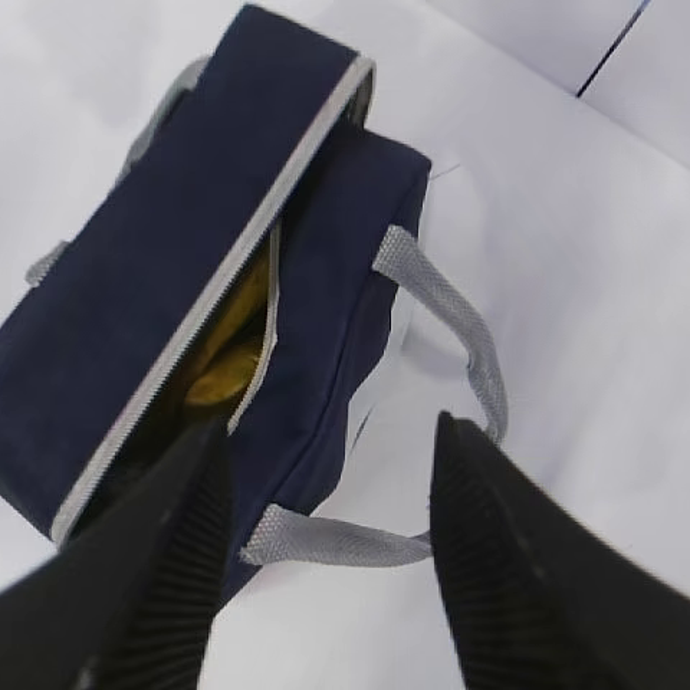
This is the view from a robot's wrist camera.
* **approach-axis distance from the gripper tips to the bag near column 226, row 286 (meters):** 0.138
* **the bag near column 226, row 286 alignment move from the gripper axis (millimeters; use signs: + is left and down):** (+35, +22)
